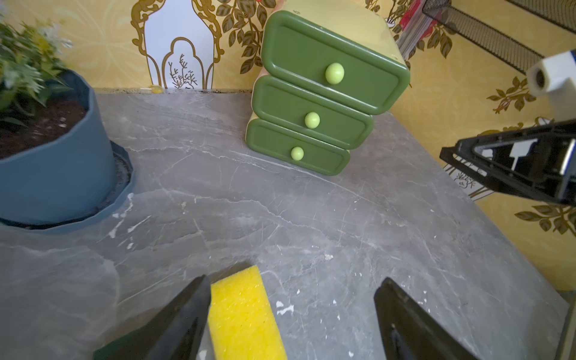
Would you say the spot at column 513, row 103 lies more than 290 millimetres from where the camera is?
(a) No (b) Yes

(b) Yes

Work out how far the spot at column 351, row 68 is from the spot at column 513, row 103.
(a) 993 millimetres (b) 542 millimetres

(b) 542 millimetres

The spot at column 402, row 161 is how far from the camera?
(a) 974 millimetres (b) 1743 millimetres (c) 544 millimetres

(c) 544 millimetres

